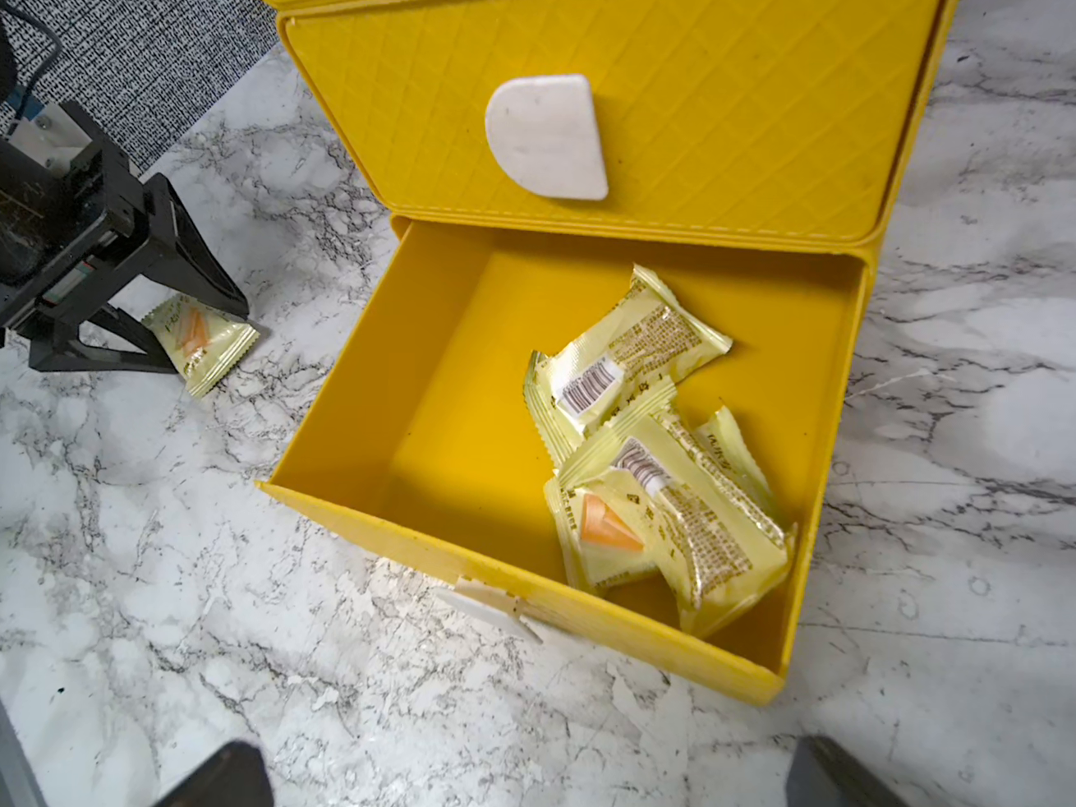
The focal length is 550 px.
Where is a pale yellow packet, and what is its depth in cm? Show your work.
Pixel: (204, 338)
Opposite edges: (164, 301), (230, 368)
Span in the image = sqrt((230 - 164)^2 + (368 - 301)^2) = 94 px
Real span: about 6.1 cm
Distance from the camera = focal length * real span / span in the image = 550 * 6.1 / 94 = 35.7 cm
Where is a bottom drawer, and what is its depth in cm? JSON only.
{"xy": [417, 465], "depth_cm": 27.2}
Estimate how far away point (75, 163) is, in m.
0.299
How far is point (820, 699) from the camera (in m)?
0.181
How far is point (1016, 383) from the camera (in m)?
0.206
